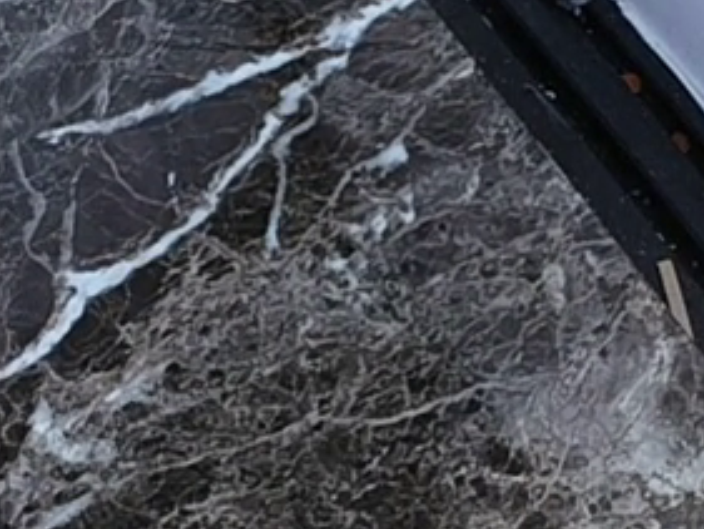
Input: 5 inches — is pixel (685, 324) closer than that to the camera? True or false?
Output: False.
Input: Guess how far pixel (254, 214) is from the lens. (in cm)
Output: Around 22.8 centimetres.
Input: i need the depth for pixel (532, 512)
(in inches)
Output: Around 8.1 inches.
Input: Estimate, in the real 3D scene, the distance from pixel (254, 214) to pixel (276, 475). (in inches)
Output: Around 2.7 inches.
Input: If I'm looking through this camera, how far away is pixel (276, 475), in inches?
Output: Around 8.3 inches.
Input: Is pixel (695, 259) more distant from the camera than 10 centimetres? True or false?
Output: True.
